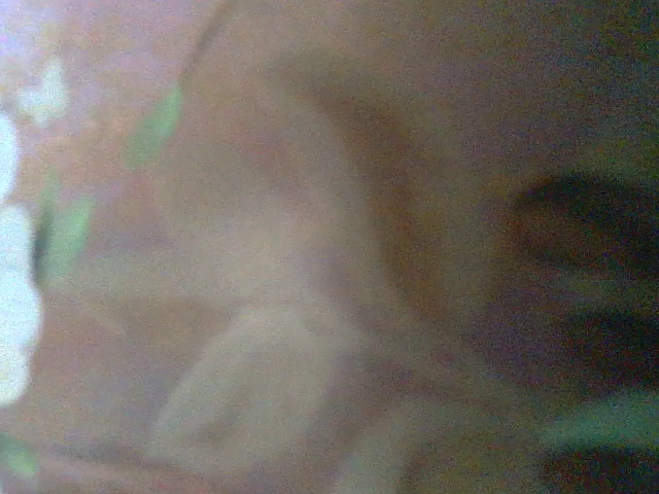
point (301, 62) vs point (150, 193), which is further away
Point (150, 193)

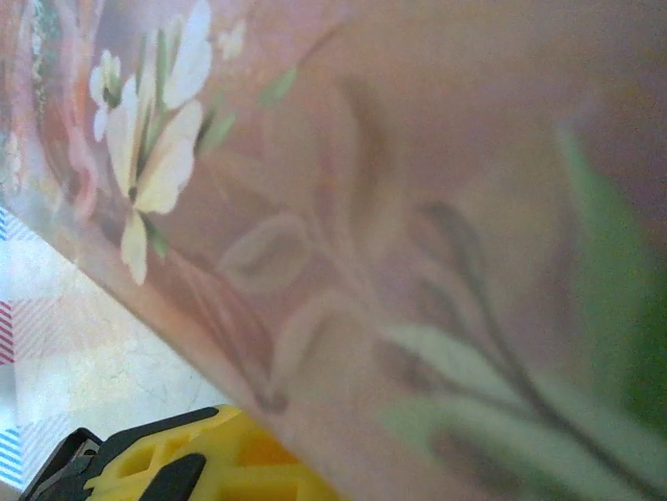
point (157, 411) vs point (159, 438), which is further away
Point (157, 411)

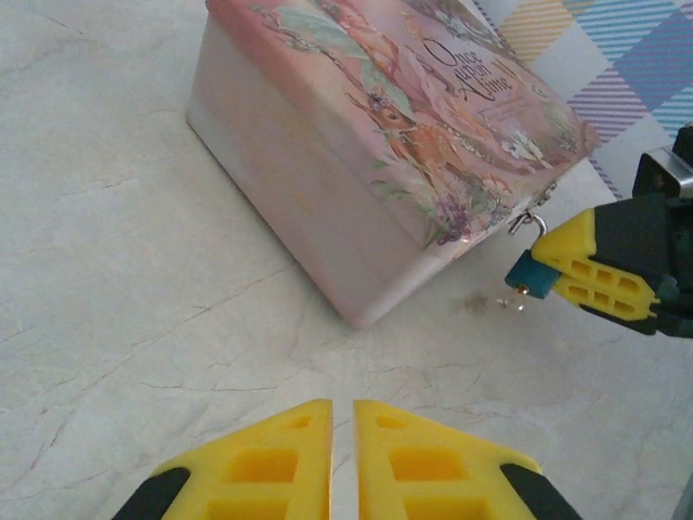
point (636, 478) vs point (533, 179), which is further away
Point (636, 478)

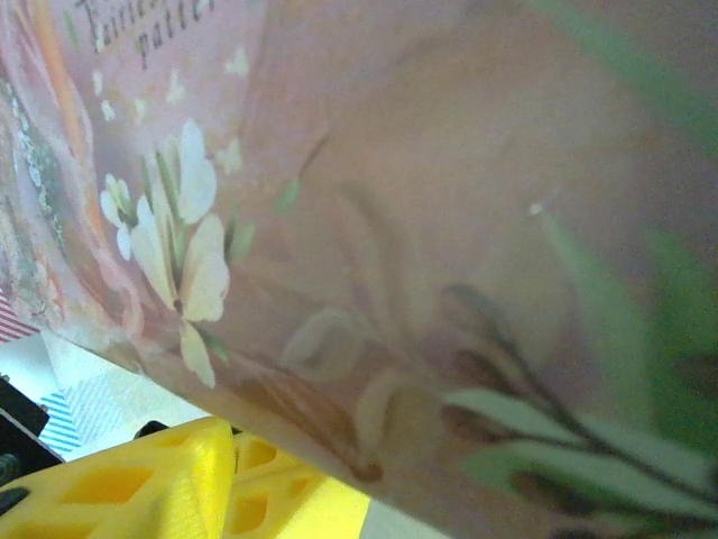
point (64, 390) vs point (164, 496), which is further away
Point (64, 390)

